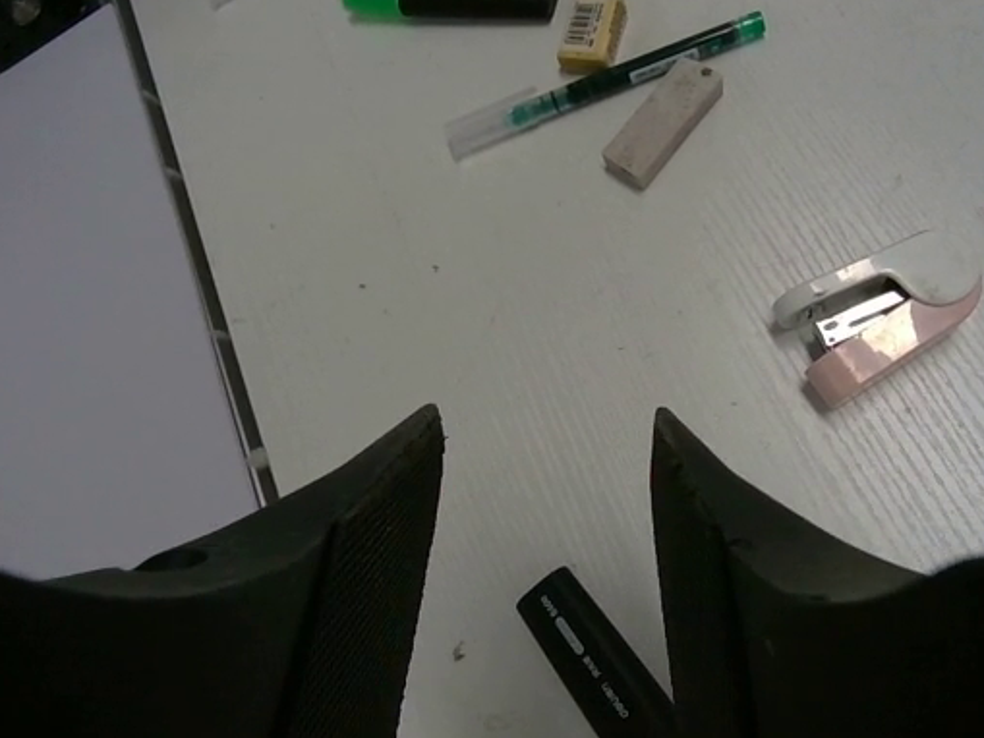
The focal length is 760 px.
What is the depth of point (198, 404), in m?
0.340
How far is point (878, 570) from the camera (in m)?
0.075
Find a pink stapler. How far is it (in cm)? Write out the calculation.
Pixel: (870, 315)
Edge pixels: (860, 262), (910, 358)
Apparent size = √((910 - 860)² + (358 - 262)²) = 108 px
Real size ≈ 3.6 cm
Depth = focal length · real size / apparent size = 760 · 3.6 / 108 = 25.3 cm
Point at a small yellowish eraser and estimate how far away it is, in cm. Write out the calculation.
Pixel: (600, 12)
Edge pixels: (566, 25), (620, 41)
Apparent size = √((620 - 566)² + (41 - 25)²) = 56 px
Real size ≈ 2.4 cm
Depth = focal length · real size / apparent size = 760 · 2.4 / 56 = 32.6 cm
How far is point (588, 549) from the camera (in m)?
0.280
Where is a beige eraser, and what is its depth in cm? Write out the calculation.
Pixel: (689, 89)
Edge pixels: (619, 176), (707, 68)
Apparent size = √((707 - 619)² + (176 - 68)²) = 139 px
Real size ≈ 5.6 cm
Depth = focal length · real size / apparent size = 760 · 5.6 / 139 = 30.6 cm
